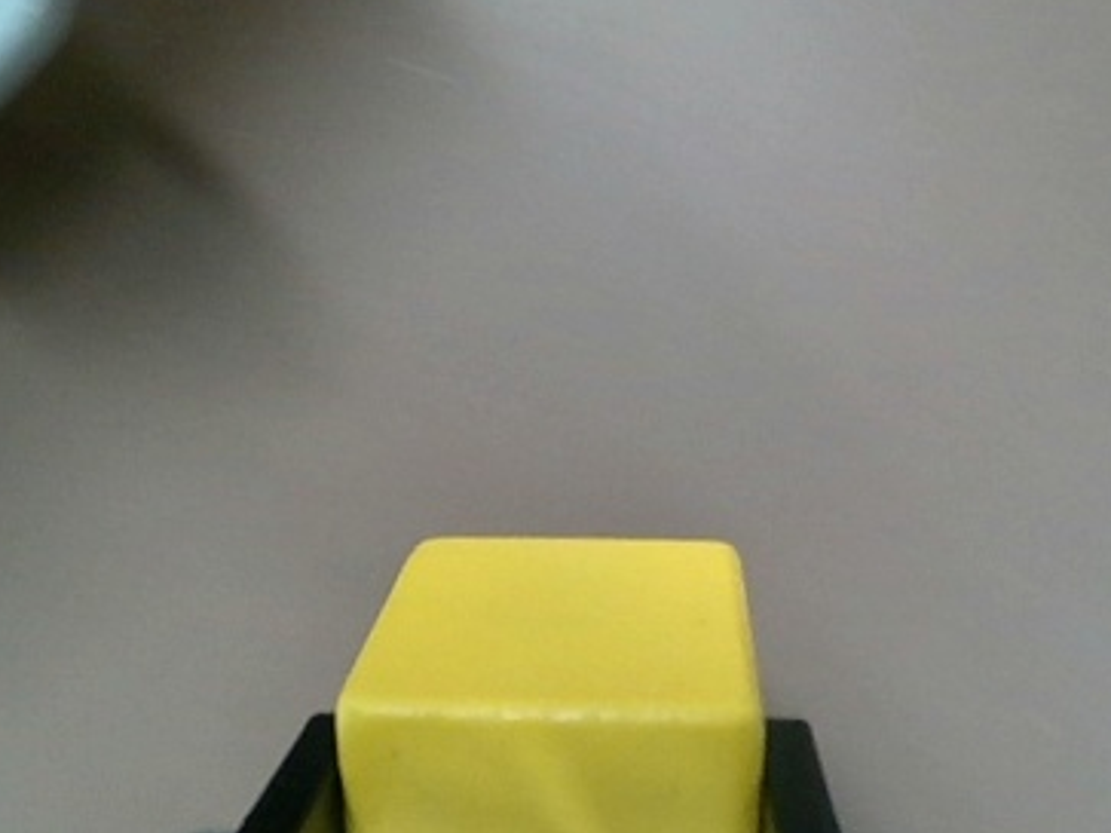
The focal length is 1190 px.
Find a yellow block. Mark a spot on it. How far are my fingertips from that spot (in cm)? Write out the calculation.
Where the fingertips would meet: at (566, 785), depth ≈ 16.4 cm
Yellow block: at (552, 718), depth ≈ 13.5 cm
Forward = object depth − fingertip depth = 13.5 − 16.4 = -2.9 cm
Right of the fingertips ≈ 0.0 cm
Down from the fingertips ≈ -1.8 cm
Straight-line distance = √(forward² + right² + down²) = √((-2.9)² + 0.0² + (-1.8)²) = 3.4 cm
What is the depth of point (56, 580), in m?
0.376
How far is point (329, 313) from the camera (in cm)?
37.1
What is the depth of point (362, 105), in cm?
36.8
